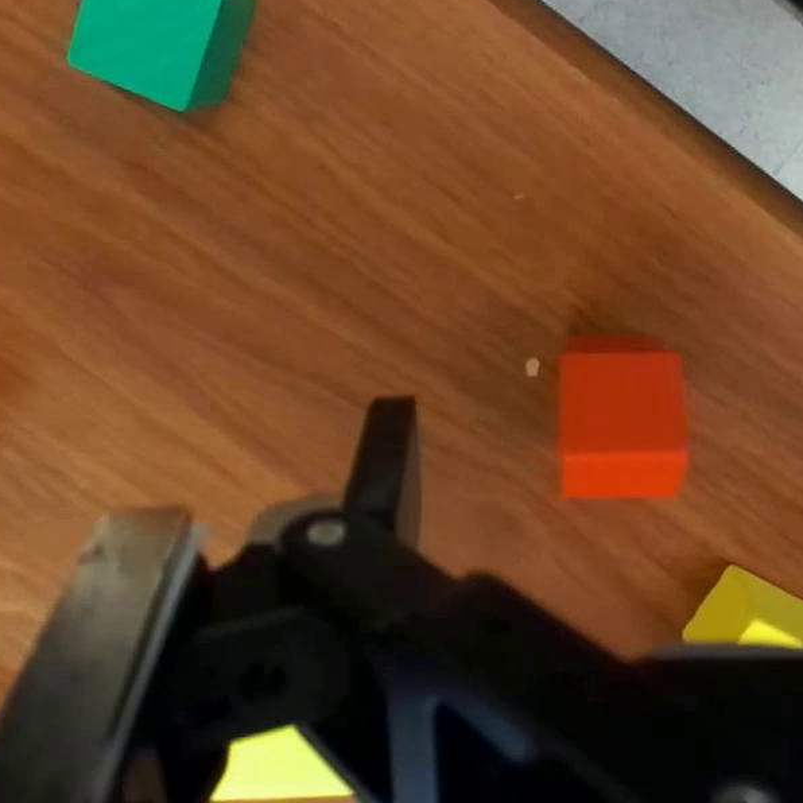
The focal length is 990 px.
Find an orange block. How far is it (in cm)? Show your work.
Pixel: (621, 373)
Edge pixels: (623, 338), (623, 497)
Span in pixels = 497 - 338 = 159 px
Actual span ≈ 4.1 cm
Distance from the camera = focal length · actual span / span in pixels = 990 · 4.1 / 159 = 25.5 cm
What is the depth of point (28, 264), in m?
0.276
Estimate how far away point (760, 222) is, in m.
0.266
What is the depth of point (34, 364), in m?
0.284
